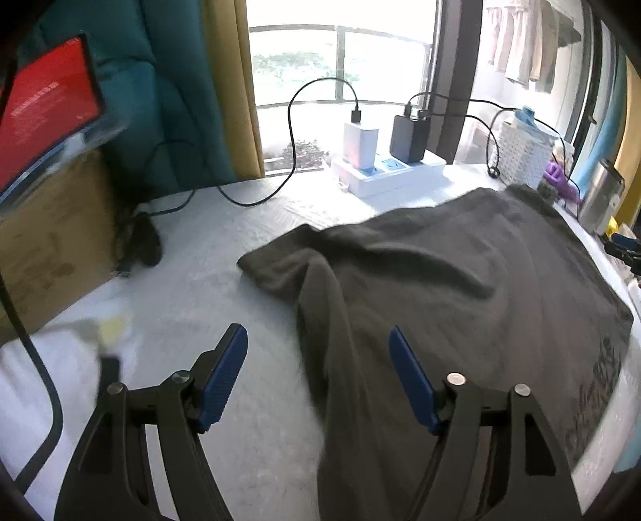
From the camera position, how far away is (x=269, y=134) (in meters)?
1.48

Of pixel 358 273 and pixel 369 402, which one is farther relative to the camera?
pixel 358 273

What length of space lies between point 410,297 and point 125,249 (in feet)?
0.88

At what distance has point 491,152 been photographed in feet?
1.26

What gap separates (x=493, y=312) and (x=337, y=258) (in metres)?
0.15

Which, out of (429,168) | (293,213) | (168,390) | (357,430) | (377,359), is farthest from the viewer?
(429,168)

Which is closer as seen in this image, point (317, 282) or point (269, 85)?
point (317, 282)

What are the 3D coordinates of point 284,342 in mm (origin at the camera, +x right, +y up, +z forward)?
(-24, -56, 172)

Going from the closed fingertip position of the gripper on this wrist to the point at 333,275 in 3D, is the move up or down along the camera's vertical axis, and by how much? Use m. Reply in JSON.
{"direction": "up", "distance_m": 0.027}

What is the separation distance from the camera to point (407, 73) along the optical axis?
58.63 inches

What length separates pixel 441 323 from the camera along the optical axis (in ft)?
0.57

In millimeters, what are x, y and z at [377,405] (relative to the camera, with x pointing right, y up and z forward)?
(37, -86, 131)

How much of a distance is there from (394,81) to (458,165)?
1.77 meters

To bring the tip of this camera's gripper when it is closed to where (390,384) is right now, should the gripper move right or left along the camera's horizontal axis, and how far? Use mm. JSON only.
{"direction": "right", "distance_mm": 47}

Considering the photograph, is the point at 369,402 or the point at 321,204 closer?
the point at 369,402

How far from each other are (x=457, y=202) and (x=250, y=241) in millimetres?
268

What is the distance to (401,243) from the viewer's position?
22.1 cm

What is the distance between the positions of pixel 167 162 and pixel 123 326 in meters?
0.22

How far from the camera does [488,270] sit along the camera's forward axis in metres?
0.21

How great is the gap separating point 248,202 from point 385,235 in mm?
167

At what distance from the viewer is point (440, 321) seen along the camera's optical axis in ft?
0.58

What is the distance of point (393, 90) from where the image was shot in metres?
1.60

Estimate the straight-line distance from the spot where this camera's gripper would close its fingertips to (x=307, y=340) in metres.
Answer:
0.03

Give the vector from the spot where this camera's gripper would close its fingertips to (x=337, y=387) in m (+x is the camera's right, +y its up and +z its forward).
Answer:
(0.012, -0.041, 0.009)

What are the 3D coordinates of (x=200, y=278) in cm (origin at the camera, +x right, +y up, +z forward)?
(-10.7, -1.2, 20.7)

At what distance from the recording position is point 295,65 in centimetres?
129.1

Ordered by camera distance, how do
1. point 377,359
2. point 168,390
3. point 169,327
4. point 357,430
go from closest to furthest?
point 168,390 < point 357,430 < point 377,359 < point 169,327
